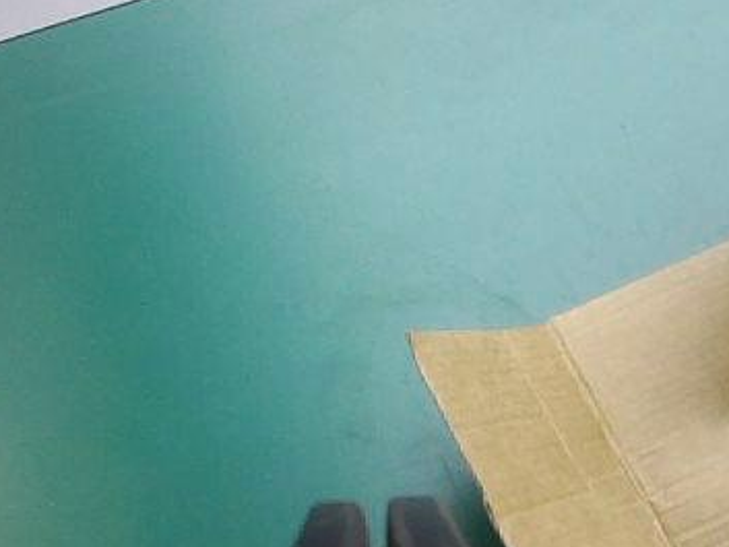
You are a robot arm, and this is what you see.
- Depth of point column 230, row 124 minus depth of the box at column 680, row 481 (cm)? No need to be exact. Format: JSON
- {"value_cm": 12}
- What's the z-distance of point column 663, row 360 from the camera (cm)? No need to be exact. Format: JSON
- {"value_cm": 42}
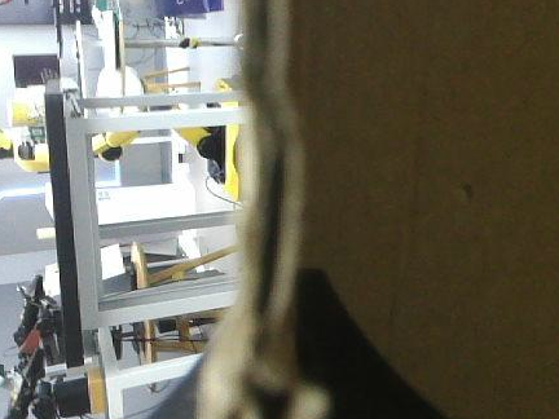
- Depth of point column 53, row 418 minus depth of point column 328, row 286 (cm)? No need to be exact. Format: JSON
- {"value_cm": 202}
- What's the z-distance of point column 199, row 408 from the camera (cm)? No need to be exact. Format: JSON
- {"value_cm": 8}
